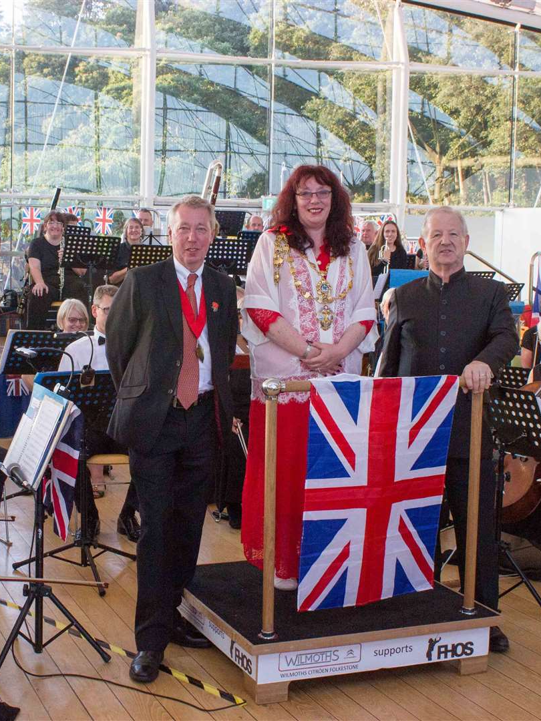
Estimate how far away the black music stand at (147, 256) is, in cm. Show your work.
Edge pixels: (128, 258), (171, 248)
Actual span ≈ 38.9 cm
Apparent span = √((171 − 128)² + (258 − 248)²) = 44 px
Focal length ≈ 970 px
Depth = focal length × actual span / apparent span = 970 × 38.9 / 44 = 857.6 cm
